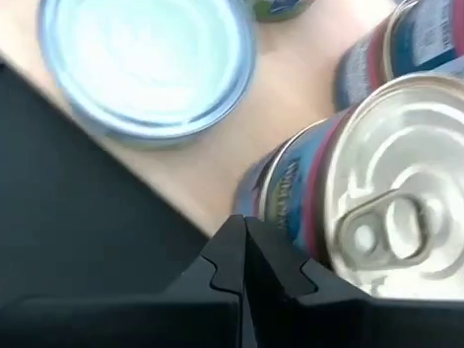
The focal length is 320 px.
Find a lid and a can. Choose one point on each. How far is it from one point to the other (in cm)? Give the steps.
Lid: at (149, 52), depth ~ 12.7 cm
Can: at (364, 68), depth ~ 15.5 cm
Gap across the image ~ 9.9 cm
Depth gap = 15.5 - 12.7 = 2.8 cm
Distance = sqrt(gap across the image**2 + depth gap**2) = sqrt(9.9**2 + 2.8**2) = 10.3 cm
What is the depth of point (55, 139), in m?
0.18
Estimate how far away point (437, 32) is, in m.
0.12
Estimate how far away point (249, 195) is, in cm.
13.8
